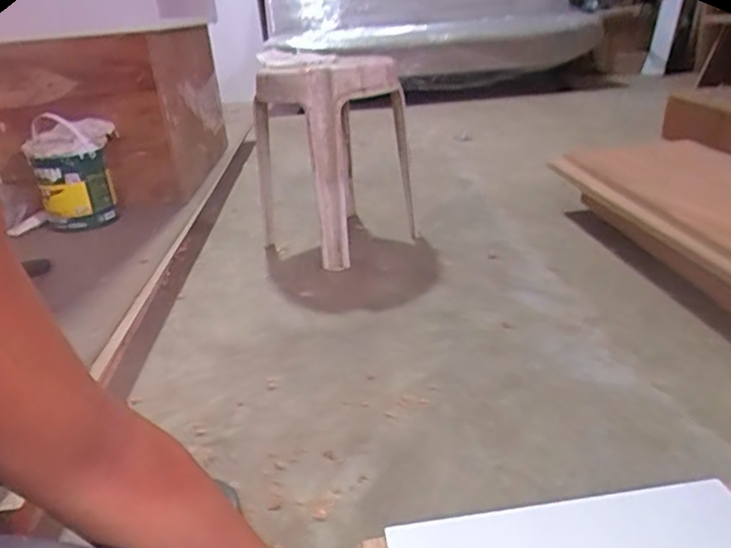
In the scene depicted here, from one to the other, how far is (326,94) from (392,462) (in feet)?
2.64

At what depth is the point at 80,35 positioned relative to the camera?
1.50 m

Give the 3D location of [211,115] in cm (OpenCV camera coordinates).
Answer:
(-52.7, -54.4, 206.9)

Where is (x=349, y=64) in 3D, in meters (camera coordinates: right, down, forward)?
(-0.034, -0.459, 1.322)

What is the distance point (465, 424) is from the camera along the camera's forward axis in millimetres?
842

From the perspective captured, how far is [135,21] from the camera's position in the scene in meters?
1.49

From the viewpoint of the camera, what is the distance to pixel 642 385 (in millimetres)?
918

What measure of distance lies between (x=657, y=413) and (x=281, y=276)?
0.88 meters

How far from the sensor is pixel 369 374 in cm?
98.3

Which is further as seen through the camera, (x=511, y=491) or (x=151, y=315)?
(x=151, y=315)

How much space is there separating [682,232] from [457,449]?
64.4 cm

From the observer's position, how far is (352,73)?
4.301 ft

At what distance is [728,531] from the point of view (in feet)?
2.00

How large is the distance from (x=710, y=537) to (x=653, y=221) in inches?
29.41

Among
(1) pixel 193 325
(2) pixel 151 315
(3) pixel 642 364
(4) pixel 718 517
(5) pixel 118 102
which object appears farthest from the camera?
(5) pixel 118 102

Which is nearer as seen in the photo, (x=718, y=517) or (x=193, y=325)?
(x=718, y=517)

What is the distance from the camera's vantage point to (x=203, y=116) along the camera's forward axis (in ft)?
6.55

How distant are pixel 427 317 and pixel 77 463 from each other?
799 millimetres

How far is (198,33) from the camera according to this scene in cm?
198.5

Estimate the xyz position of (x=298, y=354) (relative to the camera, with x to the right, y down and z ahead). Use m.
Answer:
(-0.117, 0.142, 1.058)

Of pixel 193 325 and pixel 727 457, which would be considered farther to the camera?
pixel 193 325

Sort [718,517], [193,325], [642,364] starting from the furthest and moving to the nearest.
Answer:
[193,325] > [642,364] > [718,517]

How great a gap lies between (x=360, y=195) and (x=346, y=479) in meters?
1.37
